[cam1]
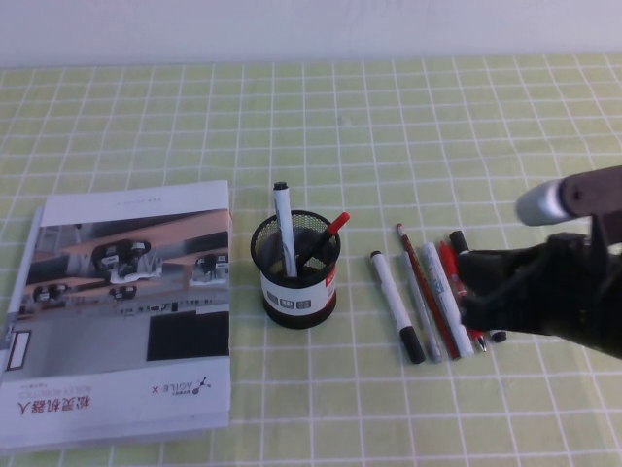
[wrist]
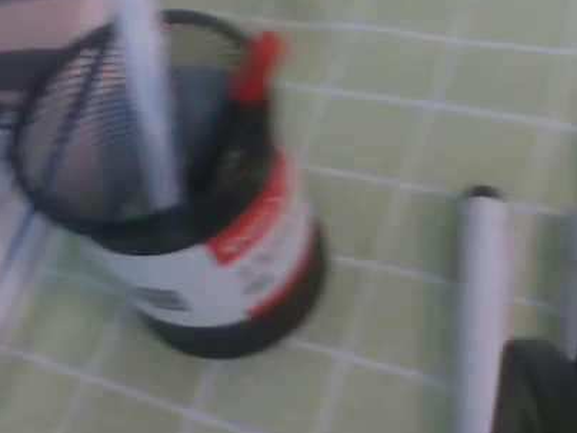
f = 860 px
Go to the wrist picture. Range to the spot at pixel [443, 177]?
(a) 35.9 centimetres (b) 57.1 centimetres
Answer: a
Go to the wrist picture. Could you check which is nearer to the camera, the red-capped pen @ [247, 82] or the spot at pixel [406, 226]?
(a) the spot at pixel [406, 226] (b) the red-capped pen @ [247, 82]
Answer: b
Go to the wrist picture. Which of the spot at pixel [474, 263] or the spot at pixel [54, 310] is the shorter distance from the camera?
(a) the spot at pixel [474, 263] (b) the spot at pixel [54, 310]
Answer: a
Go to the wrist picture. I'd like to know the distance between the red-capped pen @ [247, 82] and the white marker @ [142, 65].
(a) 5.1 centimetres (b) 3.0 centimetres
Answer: a
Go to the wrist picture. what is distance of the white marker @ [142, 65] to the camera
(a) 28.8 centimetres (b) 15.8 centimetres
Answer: a
